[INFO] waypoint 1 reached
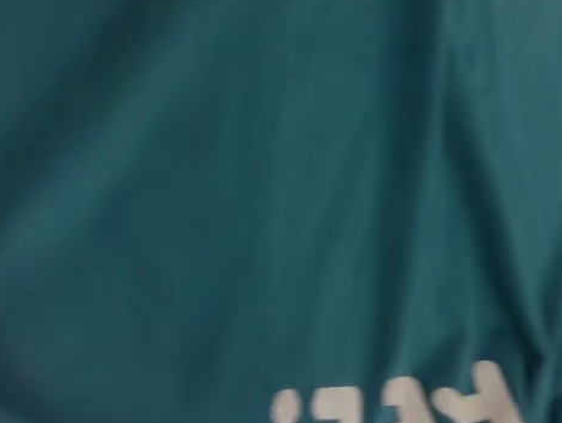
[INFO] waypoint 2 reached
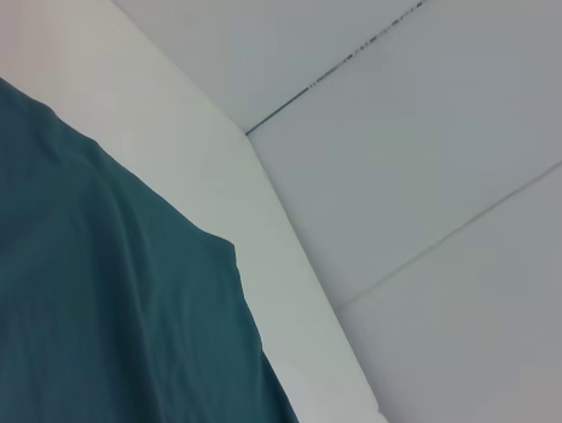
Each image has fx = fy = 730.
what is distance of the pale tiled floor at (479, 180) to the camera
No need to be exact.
I'd say 111 cm.
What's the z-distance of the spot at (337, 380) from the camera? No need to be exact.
Roughly 90 cm from the viewpoint.
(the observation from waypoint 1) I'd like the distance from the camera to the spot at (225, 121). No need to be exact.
I'd estimate 26 cm.
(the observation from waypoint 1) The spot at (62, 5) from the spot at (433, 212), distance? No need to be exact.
Roughly 19 cm.
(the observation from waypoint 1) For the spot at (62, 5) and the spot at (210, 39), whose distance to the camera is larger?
The spot at (210, 39), I'd say.
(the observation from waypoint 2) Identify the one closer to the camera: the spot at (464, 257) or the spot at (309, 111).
Looks like the spot at (464, 257).
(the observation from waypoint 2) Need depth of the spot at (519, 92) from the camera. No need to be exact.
Approximately 113 cm.
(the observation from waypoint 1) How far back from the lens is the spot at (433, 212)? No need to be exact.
Roughly 34 cm.
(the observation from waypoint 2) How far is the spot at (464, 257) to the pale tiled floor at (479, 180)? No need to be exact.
I get 12 cm.
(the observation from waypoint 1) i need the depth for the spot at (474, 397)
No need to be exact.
35 cm from the camera.
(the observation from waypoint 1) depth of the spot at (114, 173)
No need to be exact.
The spot at (114, 173) sits about 22 cm away.
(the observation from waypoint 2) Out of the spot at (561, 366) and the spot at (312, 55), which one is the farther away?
Looks like the spot at (312, 55).
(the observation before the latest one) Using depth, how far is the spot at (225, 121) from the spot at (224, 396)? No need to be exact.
About 10 cm.
